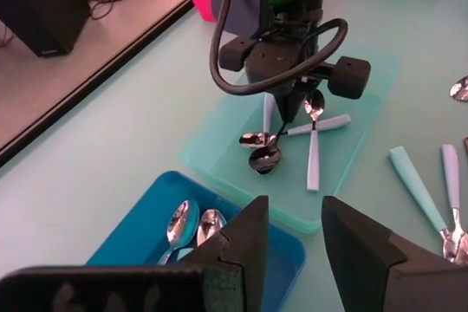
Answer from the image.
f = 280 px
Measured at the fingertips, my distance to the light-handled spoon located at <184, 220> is 25 centimetres.
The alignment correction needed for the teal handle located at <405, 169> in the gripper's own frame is 15 centimetres right and 7 centimetres down.
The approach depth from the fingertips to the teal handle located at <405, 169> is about 22 centimetres.
